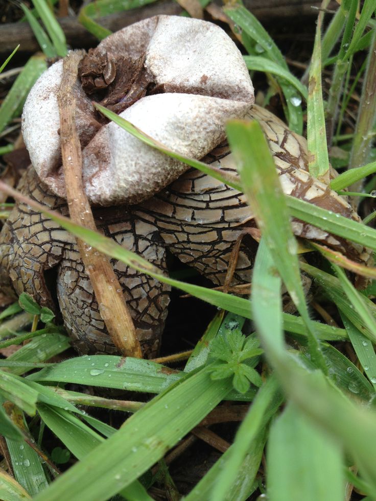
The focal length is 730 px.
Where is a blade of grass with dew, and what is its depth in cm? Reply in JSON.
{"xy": [271, 214], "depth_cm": 10.4}
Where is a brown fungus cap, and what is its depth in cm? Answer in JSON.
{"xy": [165, 114], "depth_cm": 12.2}
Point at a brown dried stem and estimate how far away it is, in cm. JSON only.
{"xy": [85, 217], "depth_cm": 12.5}
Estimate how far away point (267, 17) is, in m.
0.180
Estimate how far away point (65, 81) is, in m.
0.133
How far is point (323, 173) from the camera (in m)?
0.135
